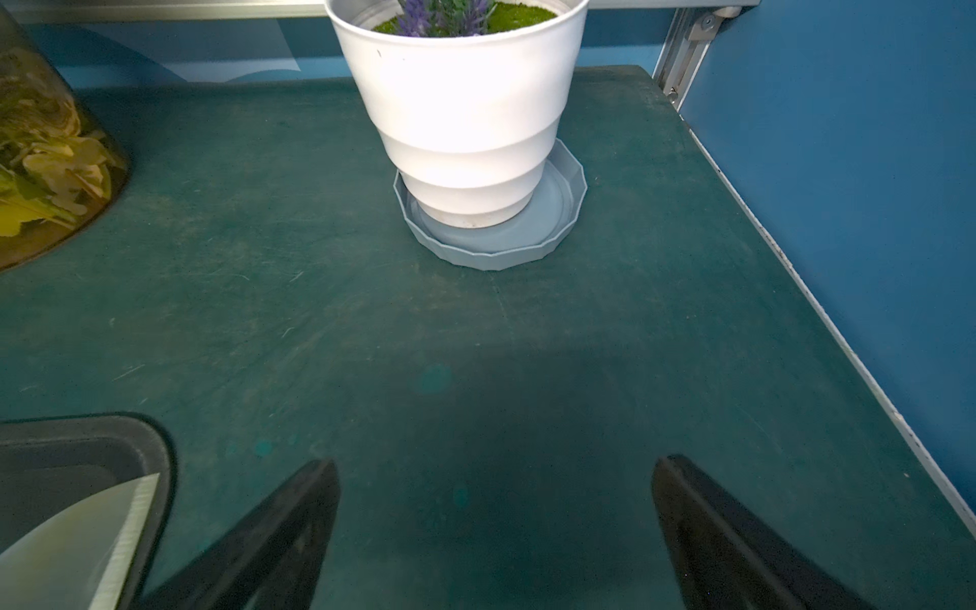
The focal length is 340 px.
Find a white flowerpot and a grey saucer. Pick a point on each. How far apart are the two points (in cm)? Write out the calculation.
White flowerpot: pixel (465, 100), depth ≈ 15.1 cm
Grey saucer: pixel (493, 248), depth ≈ 23.2 cm
Gap in the image plane ≈ 5.3 cm
Depth gap = 23.2 - 15.1 = 8.1 cm
Distance = √(gap in the image plane² + depth gap²) = √(5.3² + 8.1²) = 9.7 cm
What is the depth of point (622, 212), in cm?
27.3
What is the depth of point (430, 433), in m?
0.176
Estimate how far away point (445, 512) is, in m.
0.158
